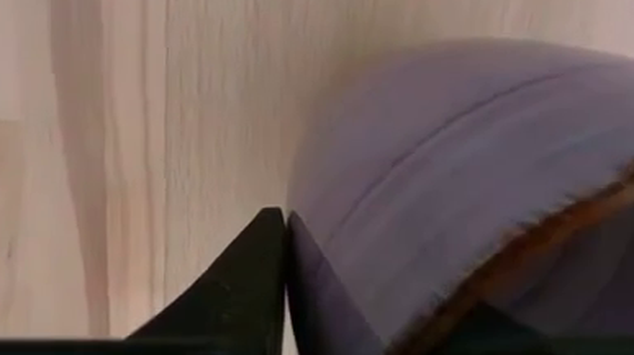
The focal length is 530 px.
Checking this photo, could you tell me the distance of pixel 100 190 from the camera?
0.984 ft

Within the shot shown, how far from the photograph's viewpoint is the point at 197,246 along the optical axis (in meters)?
0.32

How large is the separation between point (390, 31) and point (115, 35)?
153 mm

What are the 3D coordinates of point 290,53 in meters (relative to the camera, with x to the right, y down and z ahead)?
(-0.015, -0.070, 0.296)

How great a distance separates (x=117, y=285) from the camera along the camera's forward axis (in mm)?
320

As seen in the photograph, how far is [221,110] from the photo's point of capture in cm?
29.9

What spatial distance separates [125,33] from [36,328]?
0.19m

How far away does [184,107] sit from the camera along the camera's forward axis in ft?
0.96

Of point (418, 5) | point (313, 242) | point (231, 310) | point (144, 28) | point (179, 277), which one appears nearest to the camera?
point (231, 310)

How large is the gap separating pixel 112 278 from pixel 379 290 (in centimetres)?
28.1

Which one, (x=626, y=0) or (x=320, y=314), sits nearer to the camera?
(x=320, y=314)

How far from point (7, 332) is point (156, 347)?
343 millimetres

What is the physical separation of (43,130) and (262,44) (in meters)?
0.13

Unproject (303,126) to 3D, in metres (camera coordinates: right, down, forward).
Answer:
(-0.008, -0.030, 0.311)

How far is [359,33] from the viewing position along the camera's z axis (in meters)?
0.30

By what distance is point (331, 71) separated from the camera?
0.30m

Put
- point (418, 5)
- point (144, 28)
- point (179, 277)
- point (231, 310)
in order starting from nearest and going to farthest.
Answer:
point (231, 310) < point (144, 28) < point (418, 5) < point (179, 277)

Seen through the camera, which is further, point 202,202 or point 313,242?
point 202,202

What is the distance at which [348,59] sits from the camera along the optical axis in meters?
0.30

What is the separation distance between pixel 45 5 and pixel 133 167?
0.10m

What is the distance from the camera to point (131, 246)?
31.4cm

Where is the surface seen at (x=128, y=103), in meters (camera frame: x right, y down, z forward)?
(-0.106, -0.041, 0.288)

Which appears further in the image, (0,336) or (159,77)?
(0,336)
